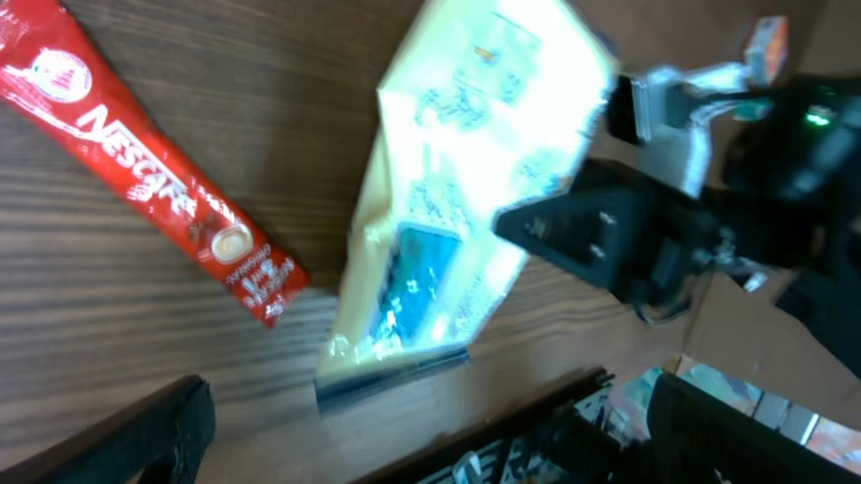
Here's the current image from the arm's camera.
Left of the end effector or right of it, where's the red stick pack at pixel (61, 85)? The red stick pack at pixel (61, 85)? left.
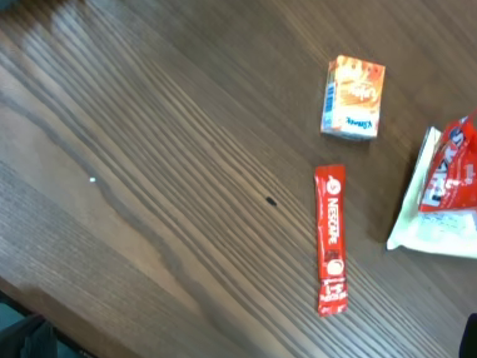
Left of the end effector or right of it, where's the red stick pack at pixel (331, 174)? The red stick pack at pixel (331, 174)? right.
